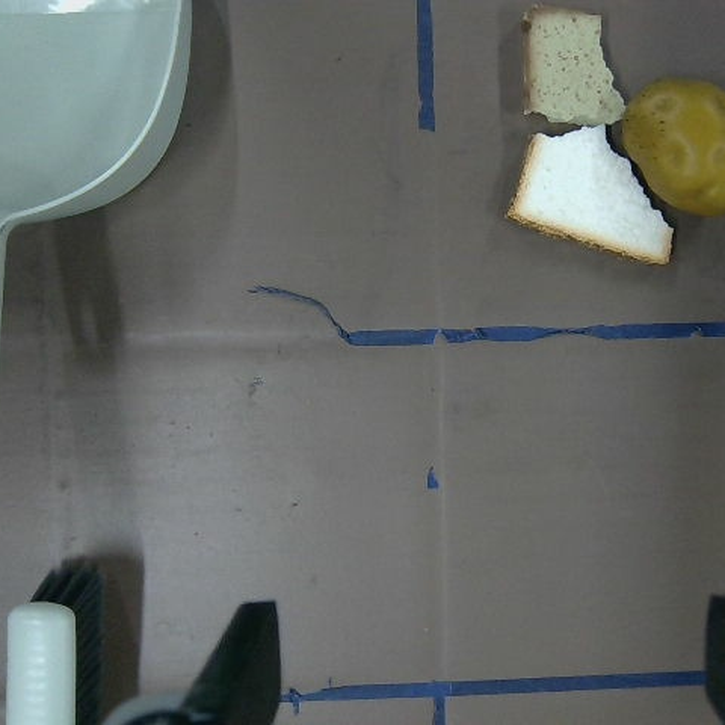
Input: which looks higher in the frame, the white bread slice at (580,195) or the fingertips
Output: The white bread slice at (580,195)
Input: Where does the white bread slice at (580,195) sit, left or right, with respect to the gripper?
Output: Right
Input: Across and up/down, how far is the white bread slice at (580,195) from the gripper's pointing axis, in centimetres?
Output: 8 centimetres to the right; 13 centimetres up
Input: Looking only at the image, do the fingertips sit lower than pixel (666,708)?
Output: No
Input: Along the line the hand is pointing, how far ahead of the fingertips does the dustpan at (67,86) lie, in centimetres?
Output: 31 centimetres
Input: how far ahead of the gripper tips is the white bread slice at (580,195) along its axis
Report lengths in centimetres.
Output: 30 centimetres
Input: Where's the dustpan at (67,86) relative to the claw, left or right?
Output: Left
